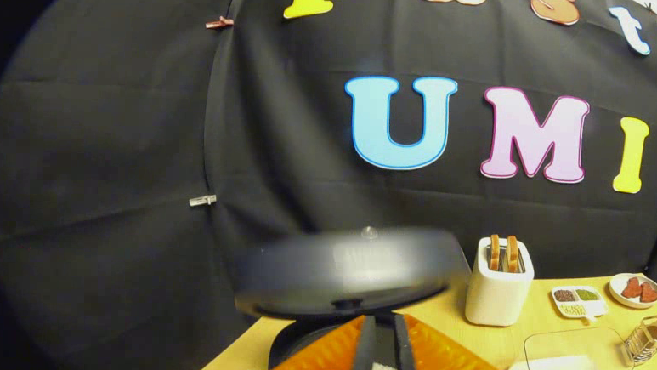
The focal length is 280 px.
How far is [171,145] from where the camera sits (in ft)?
2.452

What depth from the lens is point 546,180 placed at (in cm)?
60.6

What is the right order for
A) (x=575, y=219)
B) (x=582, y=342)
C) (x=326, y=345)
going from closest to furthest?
(x=326, y=345), (x=582, y=342), (x=575, y=219)

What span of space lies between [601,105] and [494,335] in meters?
0.829

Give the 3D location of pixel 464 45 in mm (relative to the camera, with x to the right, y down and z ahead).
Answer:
(379, -483, 636)

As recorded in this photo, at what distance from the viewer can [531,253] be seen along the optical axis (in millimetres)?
635

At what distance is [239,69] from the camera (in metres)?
0.869

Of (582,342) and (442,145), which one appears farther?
(442,145)

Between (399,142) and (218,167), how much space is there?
0.611 metres

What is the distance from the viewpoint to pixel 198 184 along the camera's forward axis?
86.1cm

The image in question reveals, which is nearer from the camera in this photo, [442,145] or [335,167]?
[442,145]

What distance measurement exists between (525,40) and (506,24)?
0.085 metres

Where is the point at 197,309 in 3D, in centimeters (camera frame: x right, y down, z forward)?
(-49.0, 47.9, 79.0)

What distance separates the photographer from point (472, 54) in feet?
2.077

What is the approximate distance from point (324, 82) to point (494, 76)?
51.6 centimetres

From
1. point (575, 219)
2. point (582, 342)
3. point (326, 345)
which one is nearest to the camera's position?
point (326, 345)

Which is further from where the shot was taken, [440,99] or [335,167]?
[335,167]

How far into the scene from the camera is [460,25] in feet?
2.050

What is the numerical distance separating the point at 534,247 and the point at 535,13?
87.6cm

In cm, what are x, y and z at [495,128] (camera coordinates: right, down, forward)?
(46.1, -18.7, 64.7)

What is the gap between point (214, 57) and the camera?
0.854 metres

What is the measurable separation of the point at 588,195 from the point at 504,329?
557 mm

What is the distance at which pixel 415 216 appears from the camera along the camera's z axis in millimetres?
746
